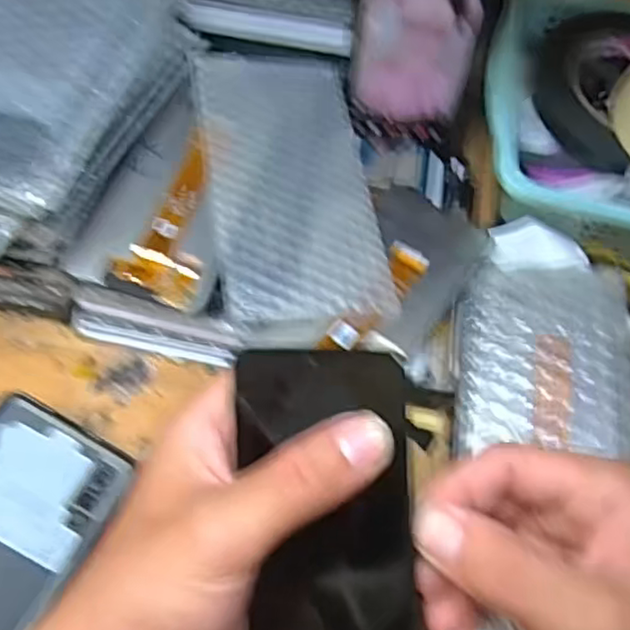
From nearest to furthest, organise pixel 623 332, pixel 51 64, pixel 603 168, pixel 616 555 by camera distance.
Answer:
pixel 616 555 < pixel 51 64 < pixel 623 332 < pixel 603 168

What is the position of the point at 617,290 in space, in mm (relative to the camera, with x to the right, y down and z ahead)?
(168, -14, 366)

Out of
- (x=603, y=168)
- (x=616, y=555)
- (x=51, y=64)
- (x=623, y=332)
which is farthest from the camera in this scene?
(x=603, y=168)

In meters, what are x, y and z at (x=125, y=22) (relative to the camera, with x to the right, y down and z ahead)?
(-0.096, -0.148, 0.333)

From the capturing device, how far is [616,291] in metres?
0.366

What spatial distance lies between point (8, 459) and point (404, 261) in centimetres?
22.0

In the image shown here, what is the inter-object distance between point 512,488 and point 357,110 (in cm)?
26.7

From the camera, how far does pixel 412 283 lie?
0.353 m

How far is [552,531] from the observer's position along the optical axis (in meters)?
0.241

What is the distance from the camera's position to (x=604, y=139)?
1.278ft

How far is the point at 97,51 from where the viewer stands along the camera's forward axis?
1.053 ft

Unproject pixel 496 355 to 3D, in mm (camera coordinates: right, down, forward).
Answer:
(96, 21, 348)

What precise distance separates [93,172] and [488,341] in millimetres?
221

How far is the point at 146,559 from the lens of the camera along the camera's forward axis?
209 millimetres

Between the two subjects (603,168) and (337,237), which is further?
(603,168)

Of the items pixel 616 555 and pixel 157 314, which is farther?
pixel 157 314

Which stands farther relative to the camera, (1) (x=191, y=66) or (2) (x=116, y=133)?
(1) (x=191, y=66)

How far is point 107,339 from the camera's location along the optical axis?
0.364 m

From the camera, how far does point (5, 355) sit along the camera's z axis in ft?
1.161

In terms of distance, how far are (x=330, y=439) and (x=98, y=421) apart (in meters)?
0.176

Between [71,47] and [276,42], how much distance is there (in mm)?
130

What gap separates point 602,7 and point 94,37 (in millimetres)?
327

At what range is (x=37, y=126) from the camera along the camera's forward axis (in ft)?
0.961
